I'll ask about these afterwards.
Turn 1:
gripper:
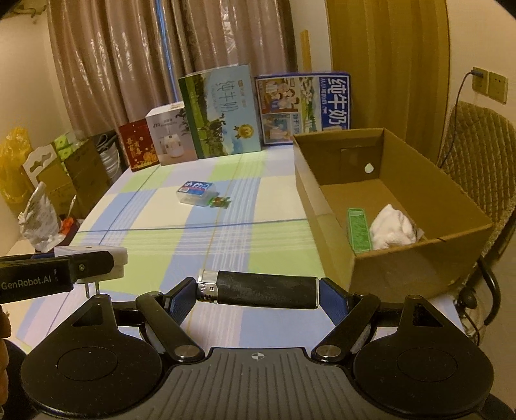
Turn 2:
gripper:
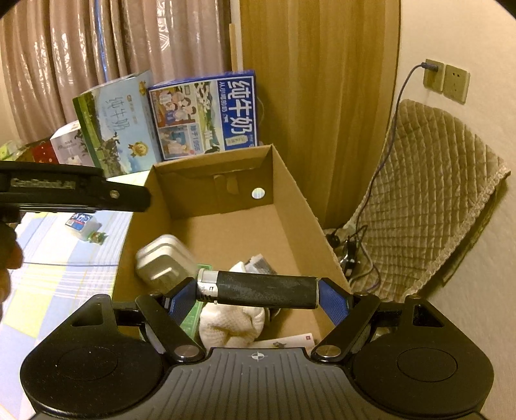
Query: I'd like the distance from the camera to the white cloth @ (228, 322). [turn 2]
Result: 23.5 cm
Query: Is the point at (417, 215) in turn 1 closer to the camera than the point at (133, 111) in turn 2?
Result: yes
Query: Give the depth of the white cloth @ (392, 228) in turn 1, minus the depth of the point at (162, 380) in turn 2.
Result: 25.1 cm
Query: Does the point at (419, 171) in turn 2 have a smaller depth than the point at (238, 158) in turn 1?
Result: yes
